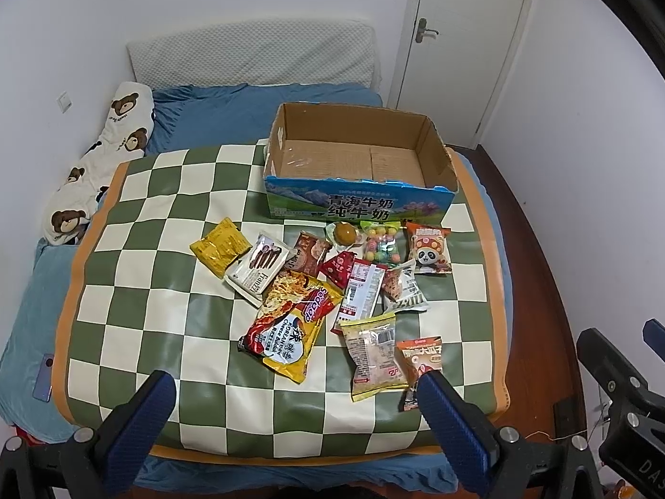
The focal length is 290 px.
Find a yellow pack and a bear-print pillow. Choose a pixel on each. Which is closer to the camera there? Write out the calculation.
Yellow pack: pixel (220, 247), depth ~ 50.0 cm
Bear-print pillow: pixel (104, 163), depth ~ 101.4 cm
Depths: 50.0 < 101.4
Answer: yellow pack
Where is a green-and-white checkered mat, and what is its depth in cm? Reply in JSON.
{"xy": [142, 297], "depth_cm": 46.1}
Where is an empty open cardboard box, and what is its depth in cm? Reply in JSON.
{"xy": [361, 163], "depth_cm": 59.7}
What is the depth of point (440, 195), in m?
0.431
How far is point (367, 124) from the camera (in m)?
0.566
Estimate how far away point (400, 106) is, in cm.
172.3
